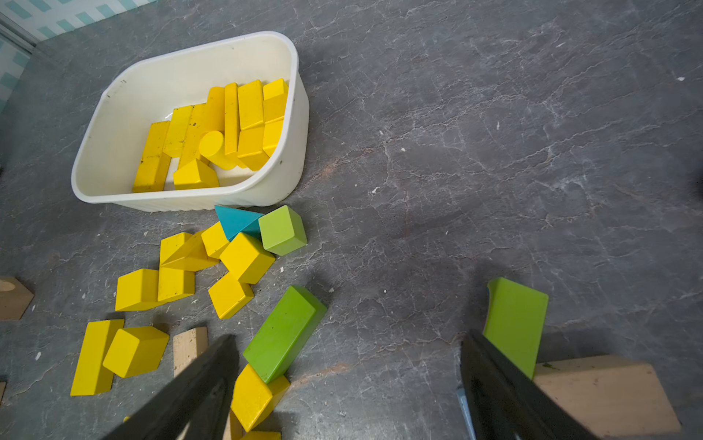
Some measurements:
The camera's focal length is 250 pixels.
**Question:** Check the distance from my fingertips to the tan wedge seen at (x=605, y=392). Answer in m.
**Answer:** I'd put it at 0.153 metres.

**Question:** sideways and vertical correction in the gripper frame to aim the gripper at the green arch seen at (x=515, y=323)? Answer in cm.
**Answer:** Shift 10.5 centimetres right and 3.9 centimetres down.

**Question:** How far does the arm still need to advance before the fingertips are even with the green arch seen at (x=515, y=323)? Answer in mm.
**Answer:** It's 47 millimetres.

